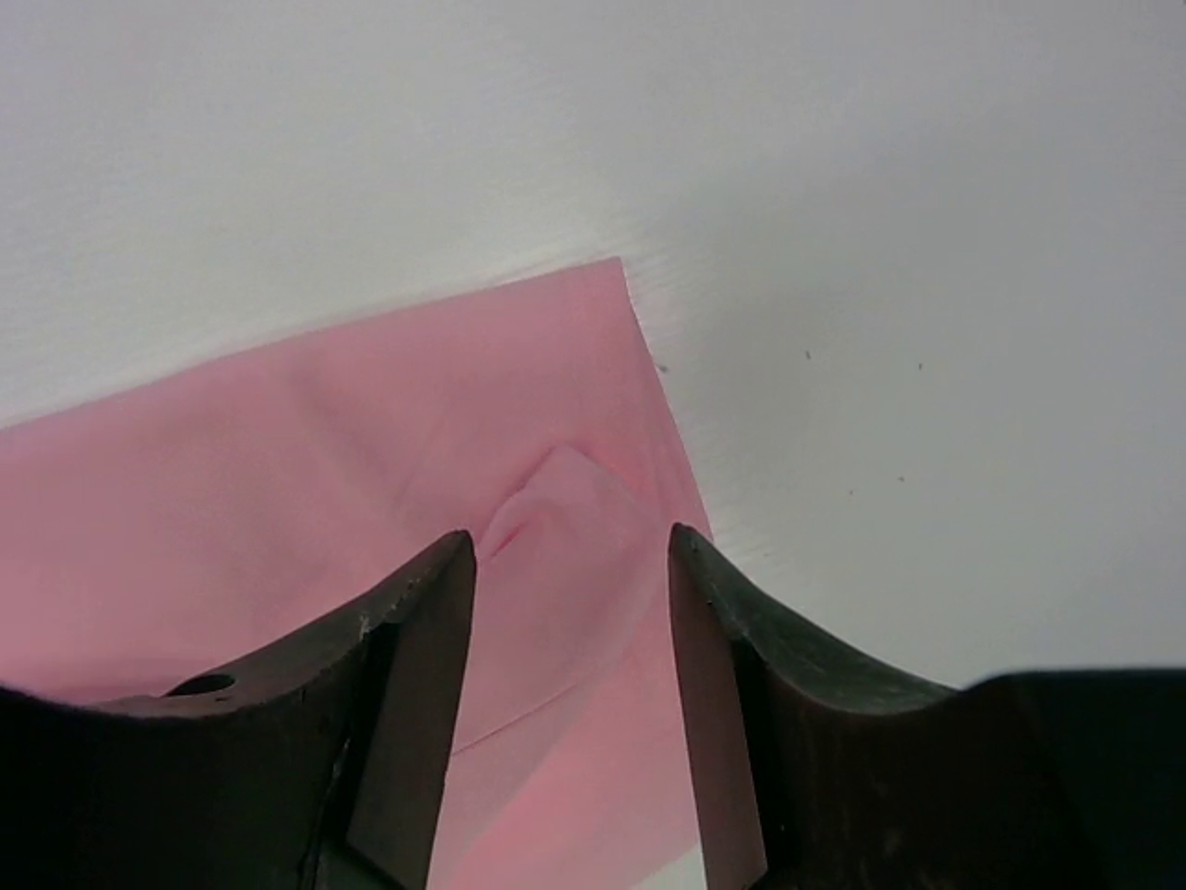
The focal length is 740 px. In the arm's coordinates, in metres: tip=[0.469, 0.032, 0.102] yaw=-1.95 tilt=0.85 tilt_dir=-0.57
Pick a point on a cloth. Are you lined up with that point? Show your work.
Cloth: at (188, 514)
Going straight down, the gripper lands at: (531, 505)
Offset right in the picture ≈ -0.095 m
Offset up in the picture ≈ 0.001 m
Picture right, in the arm's axes = (cos(yaw), sin(yaw)) = (cos(-1.95), sin(-1.95)) = (-0.370, -0.929)
Picture up, in the arm's axes = (-sin(yaw), cos(yaw)) = (0.929, -0.370)
Move = offset right × picture right + offset up × picture up = -0.095 × (-0.370, -0.929) + 0.001 × (0.929, -0.370) = (0.036, 0.088) m
Target = tip + move = (0.469, 0.032) + (0.036, 0.088) = (0.505, 0.120) m
Length of the move = √(0.036² + 0.088²) = 0.095 m
Lined up (within 0.02 m)? 0.095 ≥ 0.02, so no
